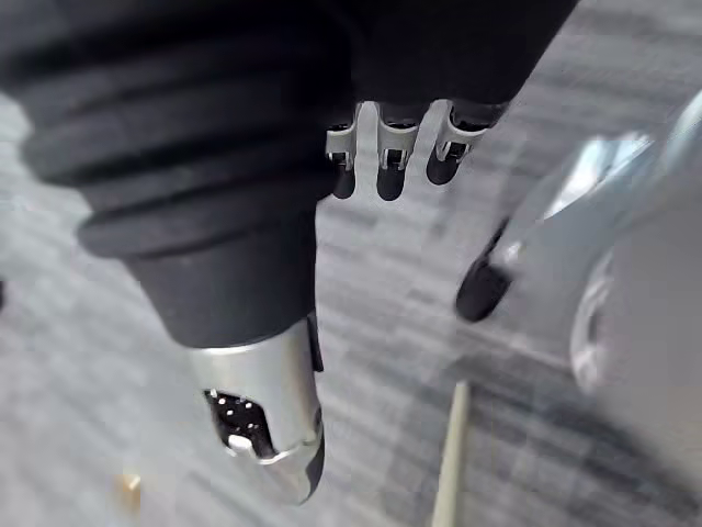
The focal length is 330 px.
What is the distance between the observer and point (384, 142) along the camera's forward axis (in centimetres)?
16.2

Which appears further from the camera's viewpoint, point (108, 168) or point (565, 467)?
point (565, 467)

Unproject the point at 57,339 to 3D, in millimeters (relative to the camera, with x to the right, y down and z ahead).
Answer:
(-962, 218, 1114)

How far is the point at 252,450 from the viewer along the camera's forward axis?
0.225 feet

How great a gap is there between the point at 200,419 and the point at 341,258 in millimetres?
582

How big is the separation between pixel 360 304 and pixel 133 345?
0.71m

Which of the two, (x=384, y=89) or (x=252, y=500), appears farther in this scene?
(x=252, y=500)

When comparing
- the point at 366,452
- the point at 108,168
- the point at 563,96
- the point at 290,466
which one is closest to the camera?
the point at 108,168

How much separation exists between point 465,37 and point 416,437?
0.66 m

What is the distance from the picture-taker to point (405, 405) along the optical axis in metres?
0.62

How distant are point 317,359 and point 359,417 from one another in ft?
2.11

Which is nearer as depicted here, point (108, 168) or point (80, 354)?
point (108, 168)

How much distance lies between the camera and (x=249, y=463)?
0.243 ft

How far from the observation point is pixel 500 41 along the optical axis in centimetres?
6.7

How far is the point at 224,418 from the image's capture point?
67 millimetres

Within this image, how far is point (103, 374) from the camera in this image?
1017mm

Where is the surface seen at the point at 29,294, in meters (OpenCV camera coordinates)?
(-1.111, 0.069, 1.164)

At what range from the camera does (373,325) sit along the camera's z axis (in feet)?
2.08

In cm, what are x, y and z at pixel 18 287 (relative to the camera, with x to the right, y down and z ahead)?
(-118.2, 4.3, 119.4)

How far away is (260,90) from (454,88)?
0.06 m

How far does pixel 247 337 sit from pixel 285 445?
26 mm

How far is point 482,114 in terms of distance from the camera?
11.6cm

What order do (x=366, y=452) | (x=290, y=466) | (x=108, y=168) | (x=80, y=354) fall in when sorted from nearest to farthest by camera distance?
(x=108, y=168)
(x=290, y=466)
(x=366, y=452)
(x=80, y=354)
